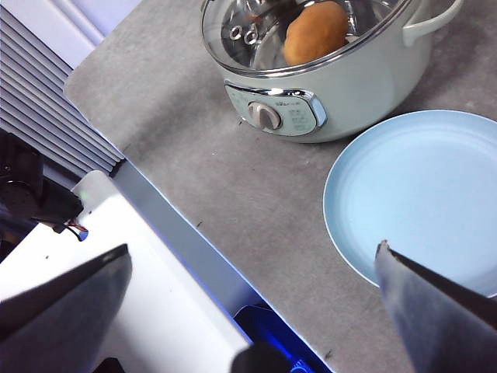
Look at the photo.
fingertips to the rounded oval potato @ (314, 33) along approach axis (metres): 0.30
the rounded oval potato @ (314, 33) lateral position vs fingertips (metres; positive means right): 0.07
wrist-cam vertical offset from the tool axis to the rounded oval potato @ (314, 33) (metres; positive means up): 0.09
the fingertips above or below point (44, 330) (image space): above
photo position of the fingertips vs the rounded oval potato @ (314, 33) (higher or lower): lower
